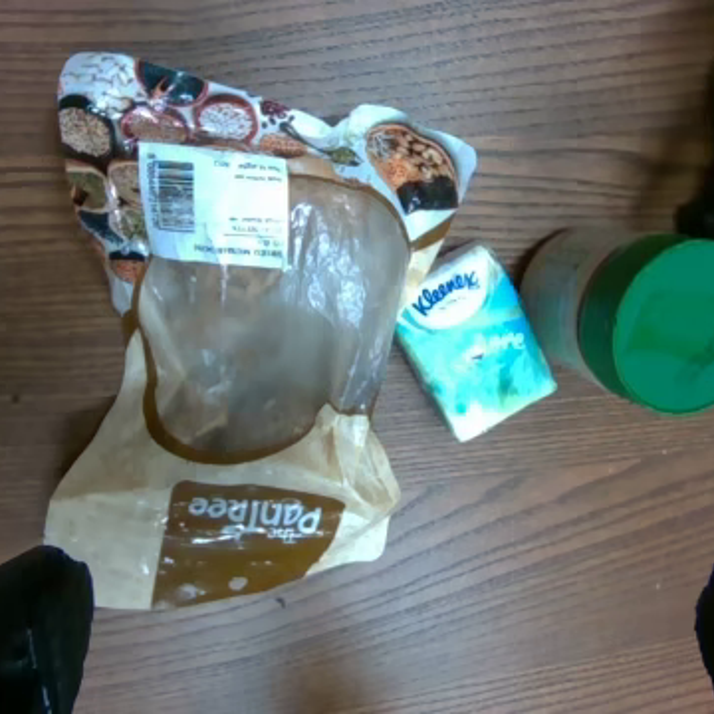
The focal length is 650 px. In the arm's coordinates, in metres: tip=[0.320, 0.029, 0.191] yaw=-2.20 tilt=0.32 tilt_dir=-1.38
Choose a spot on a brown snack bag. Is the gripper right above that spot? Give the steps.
Brown snack bag: pixel (264, 217)
Where the gripper would land: (295, 354)
Offset right in the image ~ -0.010 m
Offset up in the image ~ 0.052 m
Image right, in the arm's axes = (cos(yaw), sin(yaw)) = (cos(-2.20), sin(-2.20)) = (-0.589, -0.808)
Image up, in the arm's axes = (-sin(yaw), cos(yaw)) = (0.808, -0.589)
Move = offset right * image right + offset up * image up = -0.010 * (-0.589, -0.808) + 0.052 * (0.808, -0.589) = (0.048, -0.023) m
Goal = tip + move = (0.320, 0.029) + (0.048, -0.023) = (0.368, 0.006) m
Length of the move = sqrt(0.048**2 + (-0.023)**2) = 0.053 m
Lined up (within 0.02 m)? 0.053 >= 0.02, so no
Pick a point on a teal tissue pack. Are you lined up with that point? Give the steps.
Teal tissue pack: pixel (463, 330)
Where the gripper would land: (295, 354)
Offset right in the image ~ 0.072 m
Offset up in the image ~ 0.005 m
Image right, in the arm's axes = (cos(yaw), sin(yaw)) = (cos(-2.20), sin(-2.20)) = (-0.589, -0.808)
Image up, in the arm's axes = (-sin(yaw), cos(yaw)) = (0.808, -0.589)
Move = offset right * image right + offset up * image up = 0.072 * (-0.589, -0.808) + 0.005 * (0.808, -0.589) = (-0.038, -0.061) m
Goal = tip + move = (0.320, 0.029) + (-0.038, -0.061) = (0.282, -0.032) m
Length of the move = sqrt((-0.038)**2 + (-0.061)**2) = 0.072 m
Lined up (within 0.02 m)? 0.072 >= 0.02, so no
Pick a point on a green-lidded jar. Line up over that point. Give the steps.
Green-lidded jar: pixel (645, 306)
Where the gripper would land: (295, 354)
Offset right in the image ~ 0.121 m
Offset up in the image ~ 0.022 m
Image right, in the arm's axes = (cos(yaw), sin(yaw)) = (cos(-2.20), sin(-2.20)) = (-0.589, -0.808)
Image up, in the arm's axes = (-sin(yaw), cos(yaw)) = (0.808, -0.589)
Move = offset right * image right + offset up * image up = 0.121 * (-0.589, -0.808) + 0.022 * (0.808, -0.589) = (-0.053, -0.111) m
Goal = tip + move = (0.320, 0.029) + (-0.053, -0.111) = (0.267, -0.082) m
Length of the move = sqrt((-0.053)**2 + (-0.111)**2) = 0.123 m
Lined up before the move (within 0.02 m)? 0.123 >= 0.02, so no
